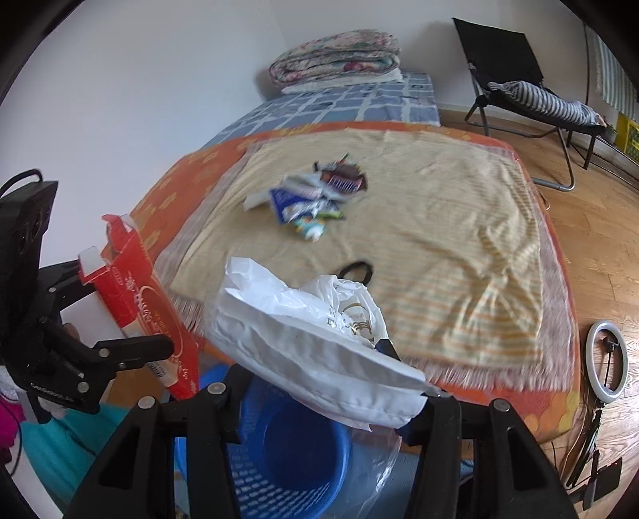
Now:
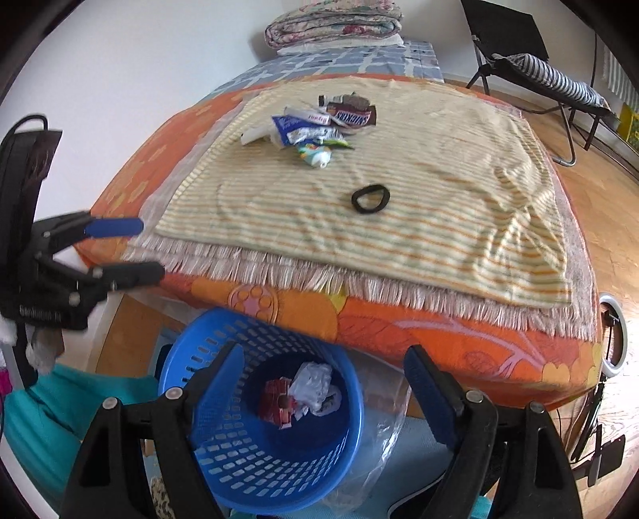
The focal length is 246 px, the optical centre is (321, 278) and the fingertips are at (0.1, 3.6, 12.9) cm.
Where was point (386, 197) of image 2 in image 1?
[369, 272]
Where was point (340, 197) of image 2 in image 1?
[330, 272]
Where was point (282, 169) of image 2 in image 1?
[280, 239]
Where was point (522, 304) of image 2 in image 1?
[489, 367]
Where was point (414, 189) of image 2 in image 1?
[396, 263]
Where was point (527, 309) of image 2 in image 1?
[495, 370]
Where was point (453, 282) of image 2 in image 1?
[422, 353]
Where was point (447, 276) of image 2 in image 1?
[418, 347]
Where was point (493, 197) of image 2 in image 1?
[472, 263]
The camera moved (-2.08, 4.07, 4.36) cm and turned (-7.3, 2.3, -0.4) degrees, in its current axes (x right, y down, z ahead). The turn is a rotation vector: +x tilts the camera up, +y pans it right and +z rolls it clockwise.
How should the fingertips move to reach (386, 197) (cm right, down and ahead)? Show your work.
In image 1: (369, 272)
Lens distortion: too large to triangulate
Depth by eye ~ 22.8 cm
Right of the camera ~ 6.4 cm
Down from the camera ~ -8.0 cm
Offset = (right, down, depth) - fingertips = (6.4, -8.0, 22.8) - (0.1, 3.6, 12.9) = (6.3, -11.6, 9.9) cm
Between the fingers? no
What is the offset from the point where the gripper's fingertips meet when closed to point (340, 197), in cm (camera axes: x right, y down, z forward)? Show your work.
In image 1: (330, 272)
Lens distortion: too large to triangulate
Depth by eye ~ 24.4 cm
Right of the camera ~ 2.0 cm
Down from the camera ~ -8.4 cm
Offset = (right, down, depth) - fingertips = (2.0, -8.4, 24.4) - (0.1, 3.6, 12.9) = (1.9, -12.0, 11.5) cm
Between the fingers? no
